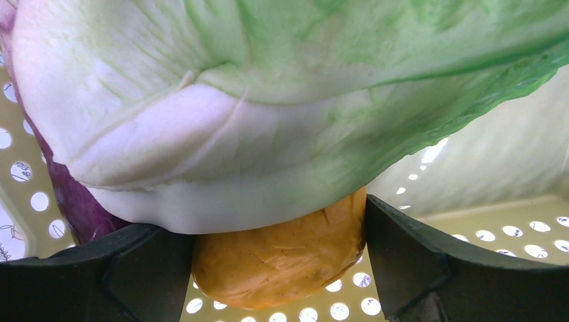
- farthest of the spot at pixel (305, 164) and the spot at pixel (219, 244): the spot at pixel (219, 244)
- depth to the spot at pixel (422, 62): 7 cm
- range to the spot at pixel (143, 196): 9 cm
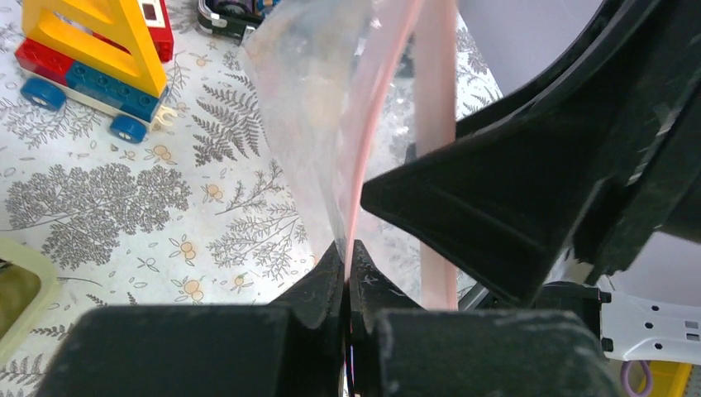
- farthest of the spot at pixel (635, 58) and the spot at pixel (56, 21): the spot at pixel (56, 21)
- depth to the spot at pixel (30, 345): 26 cm
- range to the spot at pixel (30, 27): 25 cm
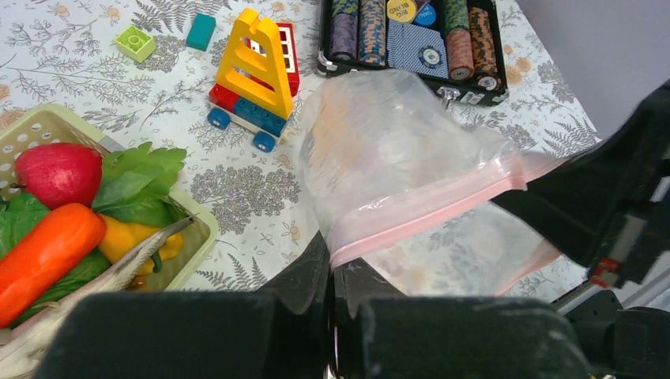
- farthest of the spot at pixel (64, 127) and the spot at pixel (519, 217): the spot at pixel (64, 127)
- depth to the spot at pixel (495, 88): 53 cm
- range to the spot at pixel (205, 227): 33 cm
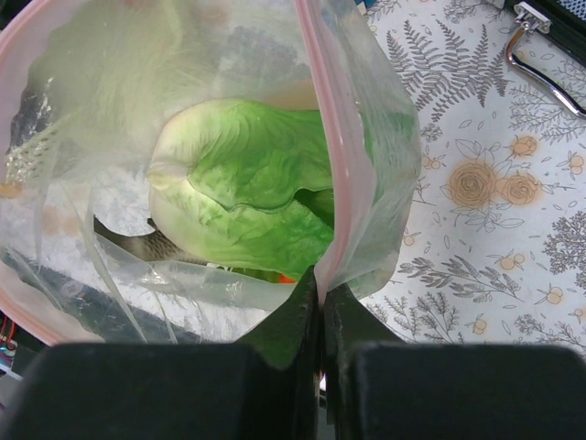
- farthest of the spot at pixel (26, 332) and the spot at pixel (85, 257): the spot at pixel (26, 332)
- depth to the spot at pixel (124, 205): 18 cm
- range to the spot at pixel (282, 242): 17 cm
